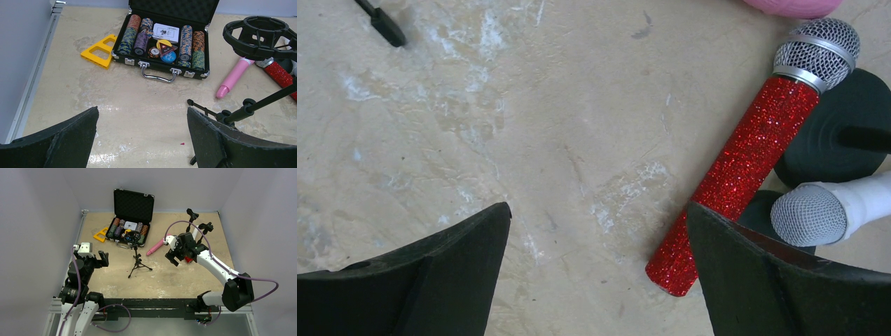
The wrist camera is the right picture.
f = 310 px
the glittery red microphone at (744, 168) approach depth from the fingertips	7.4 cm.
Euclidean distance to the white microphone at (823, 210) from fingertips	17.6 cm.
the glittery red microphone at (744, 168) left-right relation to gripper	Right.
